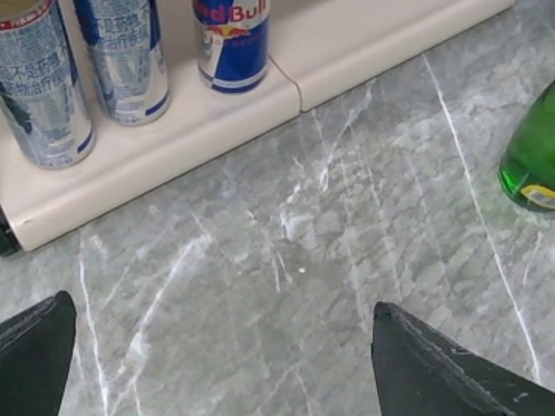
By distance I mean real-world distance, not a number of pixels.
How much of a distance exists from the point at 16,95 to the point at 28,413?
280mm

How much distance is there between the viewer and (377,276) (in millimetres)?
422

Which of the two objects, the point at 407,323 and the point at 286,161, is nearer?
the point at 407,323

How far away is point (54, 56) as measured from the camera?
344mm

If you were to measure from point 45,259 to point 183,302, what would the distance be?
10.1cm

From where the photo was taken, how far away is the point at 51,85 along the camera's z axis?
355 millimetres

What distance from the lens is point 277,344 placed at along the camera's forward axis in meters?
0.393

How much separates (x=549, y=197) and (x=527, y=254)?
0.043 m

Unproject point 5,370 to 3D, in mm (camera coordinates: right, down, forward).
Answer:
(-49, 29, 104)

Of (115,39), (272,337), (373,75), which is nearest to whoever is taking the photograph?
(115,39)

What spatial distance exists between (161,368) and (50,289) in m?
0.095

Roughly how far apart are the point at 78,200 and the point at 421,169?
0.253m

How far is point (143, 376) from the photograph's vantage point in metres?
0.376

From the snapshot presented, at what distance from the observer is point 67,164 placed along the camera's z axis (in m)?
0.411

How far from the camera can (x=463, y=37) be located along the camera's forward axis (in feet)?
1.765

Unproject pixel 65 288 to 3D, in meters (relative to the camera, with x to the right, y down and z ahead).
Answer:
(-0.143, 0.054, 0.400)

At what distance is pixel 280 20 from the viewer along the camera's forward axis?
499 mm

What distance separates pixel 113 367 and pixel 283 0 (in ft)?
1.058

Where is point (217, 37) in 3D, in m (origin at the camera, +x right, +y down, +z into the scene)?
(-0.041, -0.113, 0.409)

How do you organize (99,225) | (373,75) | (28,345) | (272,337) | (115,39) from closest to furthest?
1. (28,345)
2. (115,39)
3. (272,337)
4. (99,225)
5. (373,75)

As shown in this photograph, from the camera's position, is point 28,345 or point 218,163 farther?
point 218,163

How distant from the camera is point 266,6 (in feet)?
1.315

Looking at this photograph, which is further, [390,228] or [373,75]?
[373,75]
